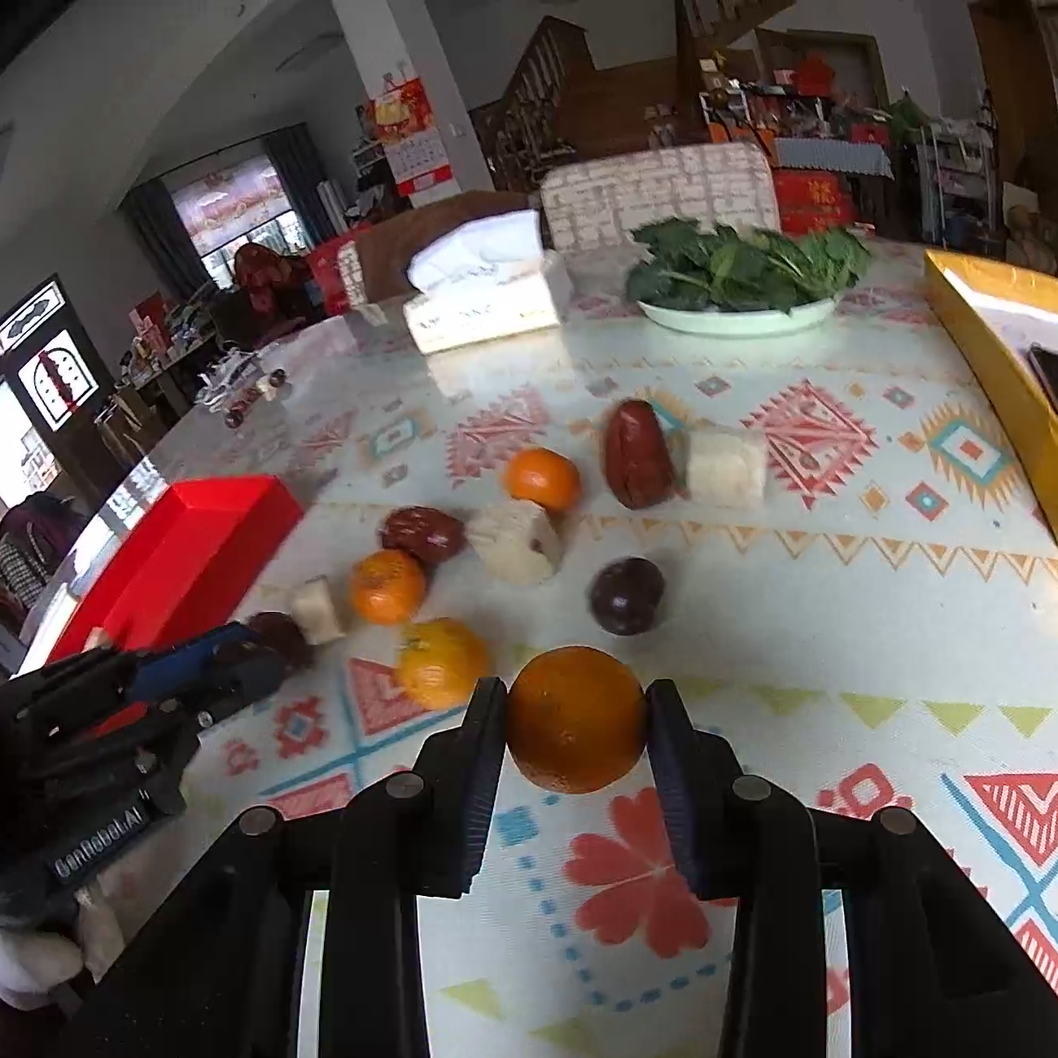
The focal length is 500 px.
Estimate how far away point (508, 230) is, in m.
0.368
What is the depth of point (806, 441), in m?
0.225
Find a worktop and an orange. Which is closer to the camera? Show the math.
Worktop: at (864, 652), depth ≈ 14.9 cm
Orange: at (577, 721), depth ≈ 10.3 cm
Compare the depths: 10.3 < 14.9
Answer: orange
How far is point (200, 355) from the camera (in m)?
2.912
